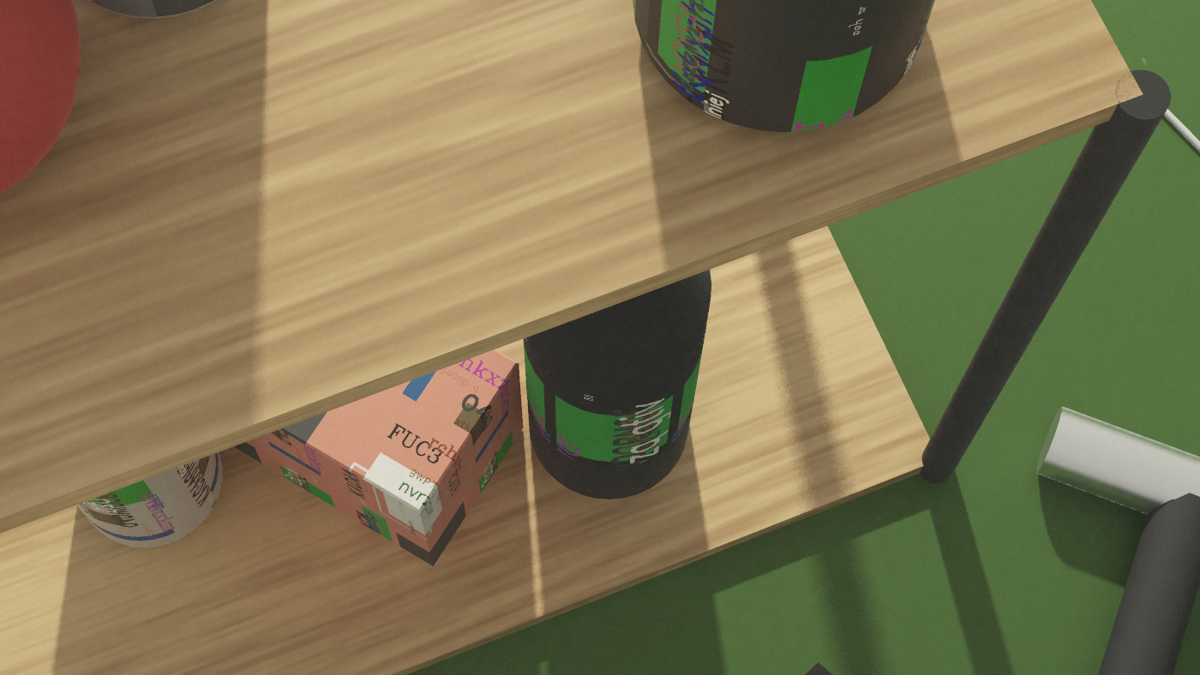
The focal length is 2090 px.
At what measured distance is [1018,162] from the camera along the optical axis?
833 mm

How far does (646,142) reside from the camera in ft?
1.628

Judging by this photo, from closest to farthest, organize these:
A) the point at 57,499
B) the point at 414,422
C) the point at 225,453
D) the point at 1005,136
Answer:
1. the point at 57,499
2. the point at 1005,136
3. the point at 414,422
4. the point at 225,453

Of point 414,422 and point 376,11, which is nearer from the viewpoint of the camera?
point 376,11

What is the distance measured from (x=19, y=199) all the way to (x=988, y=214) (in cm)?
44.4

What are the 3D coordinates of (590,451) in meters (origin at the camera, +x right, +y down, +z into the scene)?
(-0.003, 0.040, 0.721)

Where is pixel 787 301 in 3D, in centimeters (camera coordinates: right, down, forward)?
(7.2, -1.4, 80.1)

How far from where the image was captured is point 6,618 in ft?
2.474

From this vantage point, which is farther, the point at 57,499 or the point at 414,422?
the point at 414,422

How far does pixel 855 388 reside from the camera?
789 mm

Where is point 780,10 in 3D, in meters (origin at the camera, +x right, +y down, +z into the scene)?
(0.038, -0.069, 0.438)

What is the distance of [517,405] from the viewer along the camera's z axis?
0.749m

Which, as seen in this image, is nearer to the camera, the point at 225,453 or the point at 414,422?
the point at 414,422

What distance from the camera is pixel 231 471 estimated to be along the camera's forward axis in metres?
0.775

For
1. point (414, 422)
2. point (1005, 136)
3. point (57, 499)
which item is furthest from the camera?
point (414, 422)

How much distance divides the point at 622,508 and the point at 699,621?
0.165 feet

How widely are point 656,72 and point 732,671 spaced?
319 mm

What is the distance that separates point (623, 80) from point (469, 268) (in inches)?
2.39

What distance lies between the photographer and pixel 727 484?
775 millimetres

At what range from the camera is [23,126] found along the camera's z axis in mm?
449

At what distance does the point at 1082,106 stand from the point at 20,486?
0.862 feet

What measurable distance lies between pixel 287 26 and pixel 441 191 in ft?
0.191

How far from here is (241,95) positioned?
49.9 centimetres
